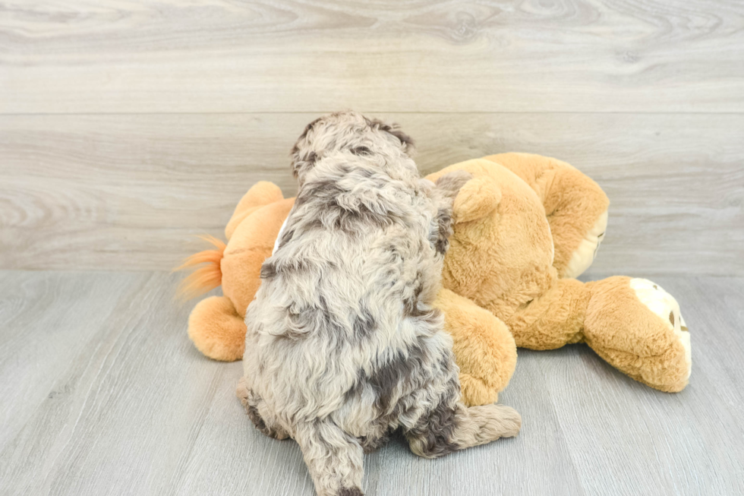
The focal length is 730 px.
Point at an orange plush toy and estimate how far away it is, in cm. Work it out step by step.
Pixel: (485, 279)
Edge pixels: (189, 260), (675, 301)
Span in pixels = sqrt((675 - 189)^2 + (301 - 260)^2) = 488 px
True span ≈ 46.0 cm
Depth = focal length * true span / span in pixels = 730 * 46.0 / 488 = 68.8 cm
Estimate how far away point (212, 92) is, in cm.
78.9
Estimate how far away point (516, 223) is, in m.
0.674
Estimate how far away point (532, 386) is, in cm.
69.4
